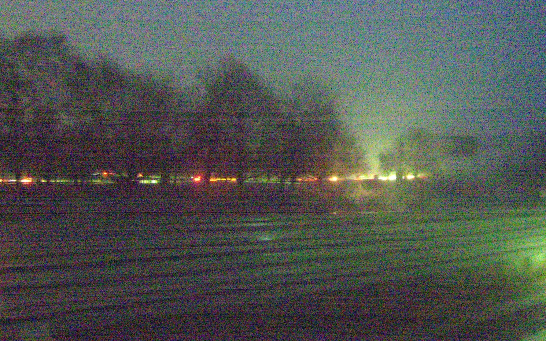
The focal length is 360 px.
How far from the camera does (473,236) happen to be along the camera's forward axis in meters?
5.05

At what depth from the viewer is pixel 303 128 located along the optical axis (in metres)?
34.1

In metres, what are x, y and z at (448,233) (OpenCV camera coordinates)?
(2.25, 0.78, 4.76)

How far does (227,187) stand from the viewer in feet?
221

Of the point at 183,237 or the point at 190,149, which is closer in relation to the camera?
the point at 183,237

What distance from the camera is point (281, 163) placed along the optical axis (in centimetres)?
3197

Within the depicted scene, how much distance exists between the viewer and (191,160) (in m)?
28.4

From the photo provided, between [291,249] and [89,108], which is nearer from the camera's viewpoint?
[291,249]

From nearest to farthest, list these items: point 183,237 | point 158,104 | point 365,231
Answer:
1. point 183,237
2. point 365,231
3. point 158,104

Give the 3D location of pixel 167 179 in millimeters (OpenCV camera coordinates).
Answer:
(-16202, 1314, 54494)

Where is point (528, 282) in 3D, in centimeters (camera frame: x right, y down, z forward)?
(390, 166, 571)

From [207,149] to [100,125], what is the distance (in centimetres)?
702

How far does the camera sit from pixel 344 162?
30669 millimetres

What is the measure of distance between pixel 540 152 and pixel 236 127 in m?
58.4

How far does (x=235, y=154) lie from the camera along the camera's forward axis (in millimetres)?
37386

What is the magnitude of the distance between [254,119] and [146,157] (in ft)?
46.0

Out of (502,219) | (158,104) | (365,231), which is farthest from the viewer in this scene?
(158,104)

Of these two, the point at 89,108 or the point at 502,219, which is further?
the point at 89,108

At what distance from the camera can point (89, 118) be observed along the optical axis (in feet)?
75.6

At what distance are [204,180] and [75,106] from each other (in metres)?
27.5

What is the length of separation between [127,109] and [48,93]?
5052 mm

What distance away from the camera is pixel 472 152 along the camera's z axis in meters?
45.5

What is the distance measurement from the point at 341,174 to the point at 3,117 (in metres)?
25.9
